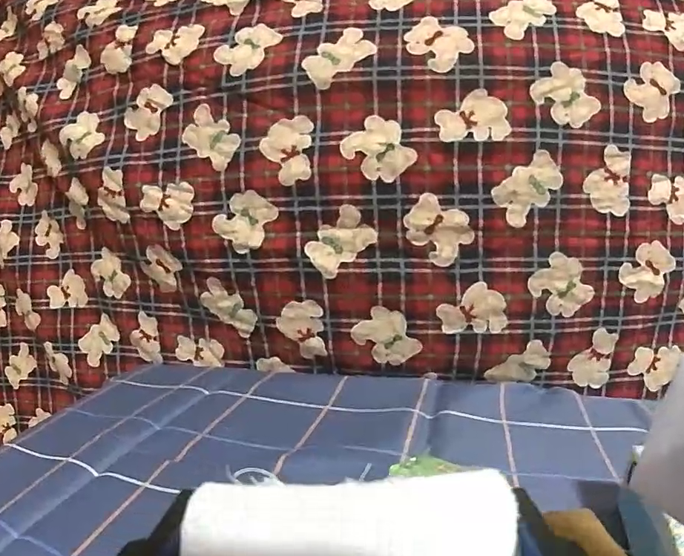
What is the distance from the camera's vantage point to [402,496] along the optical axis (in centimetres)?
9.1

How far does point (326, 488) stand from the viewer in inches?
3.74

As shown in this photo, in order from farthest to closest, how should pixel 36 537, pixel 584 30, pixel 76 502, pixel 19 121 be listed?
pixel 19 121 > pixel 584 30 > pixel 76 502 > pixel 36 537

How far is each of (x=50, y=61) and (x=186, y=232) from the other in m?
0.389

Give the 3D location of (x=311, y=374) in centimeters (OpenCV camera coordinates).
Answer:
(-3.7, 11.3, 52.5)

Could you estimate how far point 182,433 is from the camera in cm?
37.0

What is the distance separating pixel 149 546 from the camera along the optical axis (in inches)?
3.03

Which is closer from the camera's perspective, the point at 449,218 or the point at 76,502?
the point at 76,502

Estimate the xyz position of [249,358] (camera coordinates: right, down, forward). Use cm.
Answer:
(-11.7, 10.0, 56.0)

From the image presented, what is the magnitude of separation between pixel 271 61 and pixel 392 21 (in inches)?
5.45

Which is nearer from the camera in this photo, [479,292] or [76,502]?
[76,502]

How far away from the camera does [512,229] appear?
1.475ft

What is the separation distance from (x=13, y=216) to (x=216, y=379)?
466 mm

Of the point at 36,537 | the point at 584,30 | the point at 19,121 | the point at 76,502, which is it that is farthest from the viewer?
the point at 19,121

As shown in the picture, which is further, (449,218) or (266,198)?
(266,198)

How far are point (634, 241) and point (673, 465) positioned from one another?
0.396 meters

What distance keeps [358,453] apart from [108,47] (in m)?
0.595

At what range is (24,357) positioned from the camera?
626mm

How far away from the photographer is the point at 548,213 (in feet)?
1.441

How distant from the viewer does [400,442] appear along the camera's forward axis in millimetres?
359

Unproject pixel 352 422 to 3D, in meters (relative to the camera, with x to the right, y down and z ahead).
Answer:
(0.010, 0.132, 0.400)

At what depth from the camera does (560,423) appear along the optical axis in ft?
1.277

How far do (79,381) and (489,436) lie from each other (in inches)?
23.50
